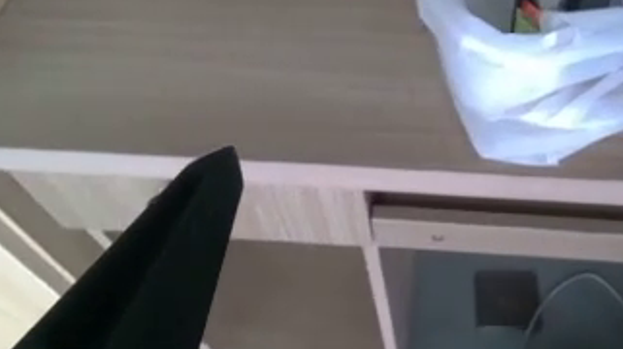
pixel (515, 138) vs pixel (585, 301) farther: Pixel (585, 301)
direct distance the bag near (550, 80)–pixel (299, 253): 29.7 in
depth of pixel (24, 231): 25.2 in
